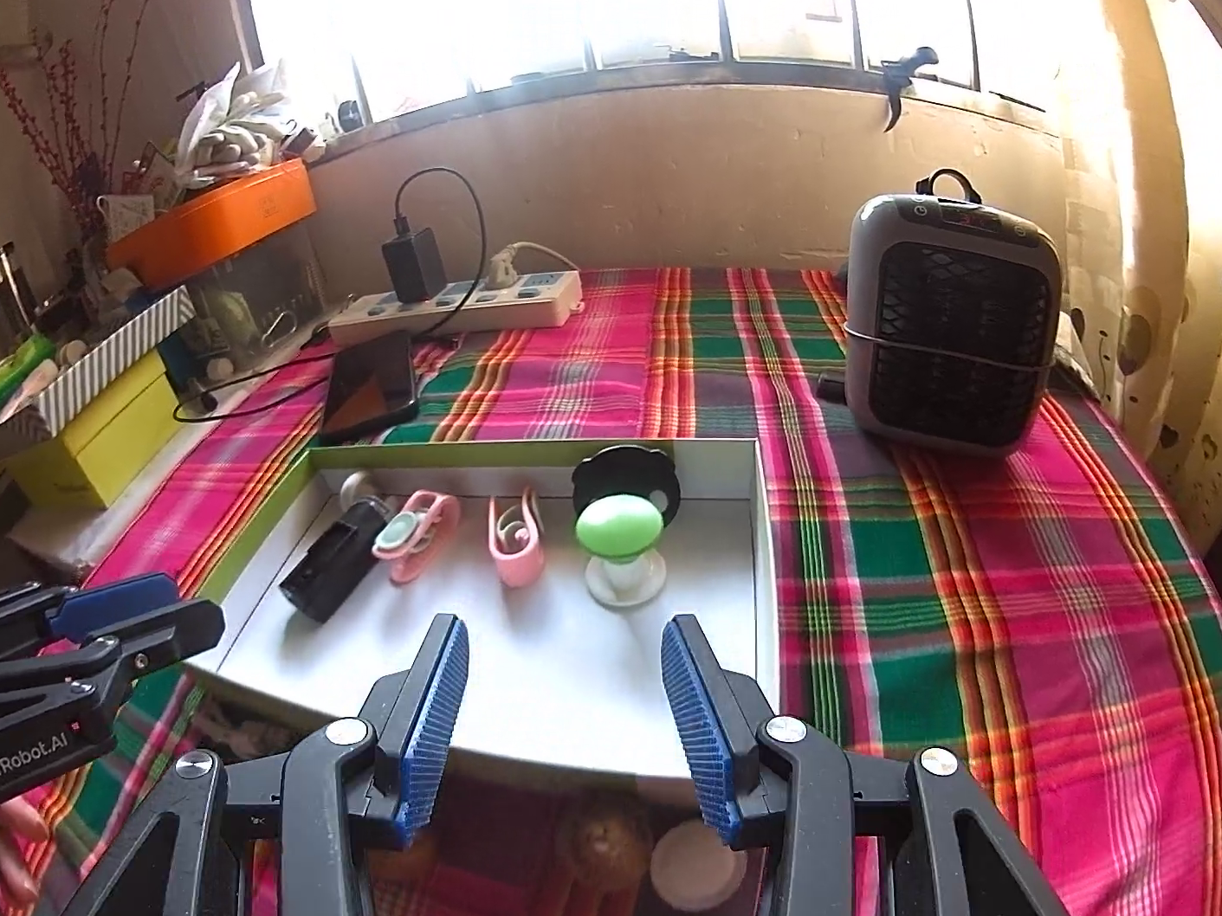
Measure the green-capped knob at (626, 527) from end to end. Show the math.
Real size ≈ 3.3 cm
Edges: (575, 527), (662, 527)
Apparent size = 662 − 575 = 87 px
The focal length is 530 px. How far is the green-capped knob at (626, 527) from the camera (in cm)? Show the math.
Distance from the camera = focal length × real size / apparent size = 530 × 3.3 / 87 = 20.1 cm
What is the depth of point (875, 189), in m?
0.408
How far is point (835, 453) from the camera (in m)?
0.257
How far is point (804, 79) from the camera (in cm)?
36.0
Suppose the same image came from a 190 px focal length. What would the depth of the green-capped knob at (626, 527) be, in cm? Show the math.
Distance from the camera = focal length × real size / apparent size = 190 × 3.3 / 87 = 7.2 cm
